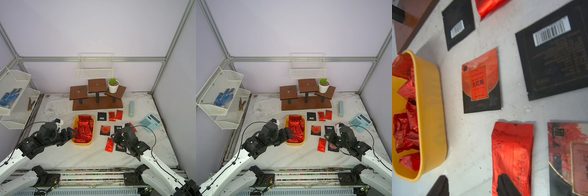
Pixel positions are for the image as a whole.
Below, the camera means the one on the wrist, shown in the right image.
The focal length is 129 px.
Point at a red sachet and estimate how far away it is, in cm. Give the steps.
Location: (512, 153)
Opposite edges: (492, 162), (532, 164)
Span in the image = √((532 − 492)² + (164 − 162)²) = 40 px
Actual span ≈ 5.3 cm
Distance = focal length × actual span ÷ span in the image = 129 × 5.3 ÷ 40 = 17.1 cm
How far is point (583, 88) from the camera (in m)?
0.131
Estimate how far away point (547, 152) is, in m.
0.155
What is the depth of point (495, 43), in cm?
20.2
